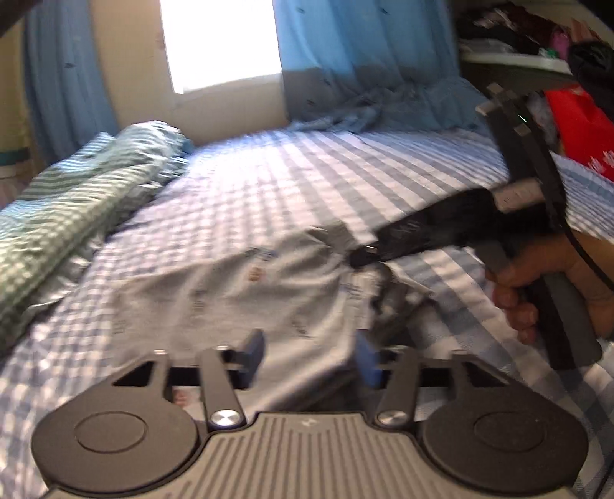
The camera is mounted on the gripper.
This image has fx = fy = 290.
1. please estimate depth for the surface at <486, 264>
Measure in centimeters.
17.2 cm, roughly.
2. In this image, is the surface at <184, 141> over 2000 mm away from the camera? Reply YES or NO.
NO.
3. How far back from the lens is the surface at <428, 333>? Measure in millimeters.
222 mm or so.
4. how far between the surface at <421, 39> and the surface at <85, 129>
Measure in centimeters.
Around 167.6 cm, point to point.
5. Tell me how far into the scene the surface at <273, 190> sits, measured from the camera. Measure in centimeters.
54.0 cm from the camera.
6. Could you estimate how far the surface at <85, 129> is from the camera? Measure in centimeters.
Roughly 85.5 cm.
